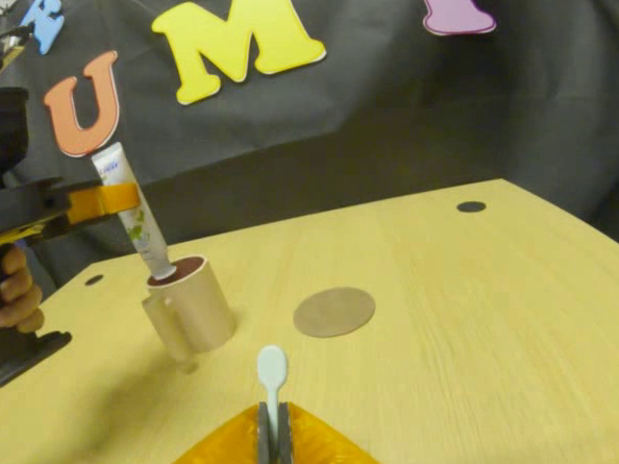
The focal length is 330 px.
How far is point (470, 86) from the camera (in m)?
0.50
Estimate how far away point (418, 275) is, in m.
0.40
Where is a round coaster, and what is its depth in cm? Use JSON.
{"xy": [333, 311], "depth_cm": 37.8}
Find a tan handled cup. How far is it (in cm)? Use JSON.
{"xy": [186, 306], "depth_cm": 34.2}
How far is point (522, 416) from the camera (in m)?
0.17
